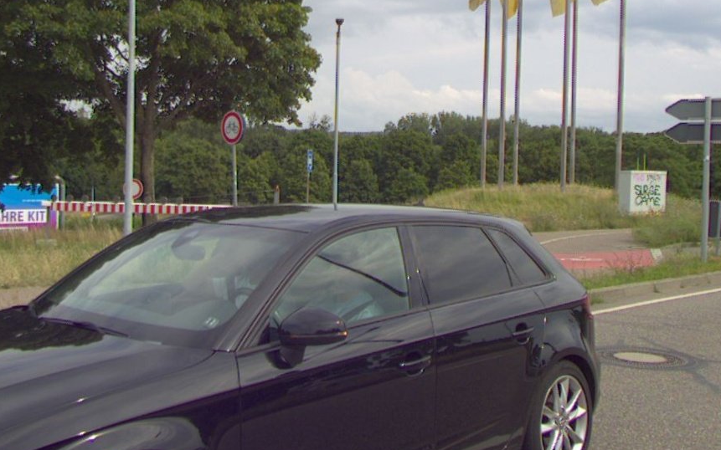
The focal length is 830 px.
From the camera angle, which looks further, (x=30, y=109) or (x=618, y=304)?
(x=30, y=109)

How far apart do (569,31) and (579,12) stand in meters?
8.33

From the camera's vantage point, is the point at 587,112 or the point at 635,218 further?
the point at 587,112

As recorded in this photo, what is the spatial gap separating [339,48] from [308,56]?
2.30 m

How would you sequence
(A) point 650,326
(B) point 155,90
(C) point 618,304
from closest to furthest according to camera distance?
(A) point 650,326 → (C) point 618,304 → (B) point 155,90

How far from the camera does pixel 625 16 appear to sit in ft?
155

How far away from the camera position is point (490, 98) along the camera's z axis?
51.5m

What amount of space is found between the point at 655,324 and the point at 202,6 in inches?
687

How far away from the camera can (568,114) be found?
4626 cm

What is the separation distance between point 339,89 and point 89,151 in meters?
11.6

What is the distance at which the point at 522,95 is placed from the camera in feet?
177

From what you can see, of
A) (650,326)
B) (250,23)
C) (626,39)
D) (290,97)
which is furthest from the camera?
(626,39)

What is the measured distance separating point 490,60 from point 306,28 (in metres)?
25.1

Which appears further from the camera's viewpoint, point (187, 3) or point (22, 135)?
point (22, 135)

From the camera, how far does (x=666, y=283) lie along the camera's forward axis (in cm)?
1334

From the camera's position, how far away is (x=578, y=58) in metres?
53.5

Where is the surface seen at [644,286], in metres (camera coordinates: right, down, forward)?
(4.15, 0.85, 12.93)

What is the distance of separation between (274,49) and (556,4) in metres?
34.1

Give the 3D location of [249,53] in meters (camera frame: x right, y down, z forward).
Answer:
(-4.17, -6.17, 30.50)

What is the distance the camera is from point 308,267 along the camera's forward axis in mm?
4559

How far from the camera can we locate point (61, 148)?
3133 cm

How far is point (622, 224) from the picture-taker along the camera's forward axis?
107ft

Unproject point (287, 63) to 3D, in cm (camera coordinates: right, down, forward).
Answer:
(-246, -518, 2735)
